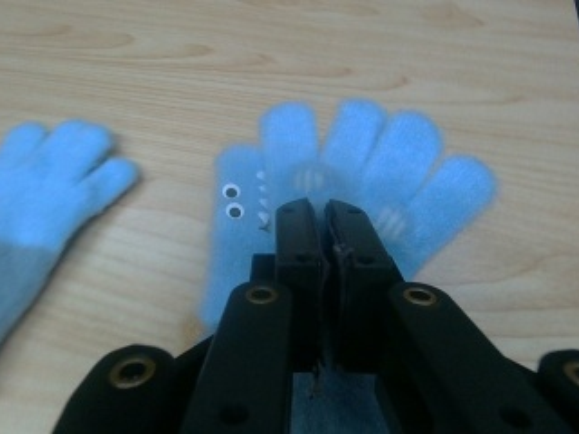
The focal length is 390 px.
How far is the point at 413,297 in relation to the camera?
7.4cm

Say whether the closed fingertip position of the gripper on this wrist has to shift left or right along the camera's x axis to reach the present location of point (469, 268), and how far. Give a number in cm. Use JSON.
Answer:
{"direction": "right", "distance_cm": 7.4}

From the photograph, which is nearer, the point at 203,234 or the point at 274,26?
the point at 203,234

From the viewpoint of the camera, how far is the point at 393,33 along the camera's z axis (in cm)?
24.7

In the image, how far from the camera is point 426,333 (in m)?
0.063

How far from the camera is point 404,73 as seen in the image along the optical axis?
0.231 meters

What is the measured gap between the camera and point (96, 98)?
0.214 m

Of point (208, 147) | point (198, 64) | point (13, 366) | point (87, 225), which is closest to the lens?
point (13, 366)

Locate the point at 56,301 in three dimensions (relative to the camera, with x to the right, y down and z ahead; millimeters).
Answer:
(-98, 36, 162)

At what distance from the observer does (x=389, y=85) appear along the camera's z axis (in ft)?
0.741

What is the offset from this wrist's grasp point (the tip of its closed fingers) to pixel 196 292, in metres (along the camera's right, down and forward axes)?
(-0.045, 0.026, 0.054)

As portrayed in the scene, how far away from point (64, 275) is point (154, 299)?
42 millimetres

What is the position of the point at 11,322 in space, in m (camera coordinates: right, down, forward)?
(-0.109, 0.041, 0.149)

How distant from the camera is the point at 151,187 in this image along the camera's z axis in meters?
0.189

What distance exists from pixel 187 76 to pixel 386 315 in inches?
7.68

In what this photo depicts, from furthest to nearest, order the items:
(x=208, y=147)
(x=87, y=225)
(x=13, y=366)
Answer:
(x=208, y=147) > (x=87, y=225) > (x=13, y=366)

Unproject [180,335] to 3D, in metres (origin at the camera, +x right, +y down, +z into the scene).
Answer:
(-0.044, 0.048, 0.158)

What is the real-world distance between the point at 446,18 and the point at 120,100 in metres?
0.208

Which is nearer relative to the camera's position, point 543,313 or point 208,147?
point 543,313

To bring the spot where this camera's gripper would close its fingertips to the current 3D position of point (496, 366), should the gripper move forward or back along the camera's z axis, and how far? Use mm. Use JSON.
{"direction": "back", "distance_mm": 57}

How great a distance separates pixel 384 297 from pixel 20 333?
0.154 metres

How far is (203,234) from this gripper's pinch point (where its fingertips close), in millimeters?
80

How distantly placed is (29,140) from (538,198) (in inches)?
9.93

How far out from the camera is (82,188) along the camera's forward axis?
174 millimetres

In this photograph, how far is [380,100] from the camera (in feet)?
0.723

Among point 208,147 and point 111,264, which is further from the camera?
point 208,147
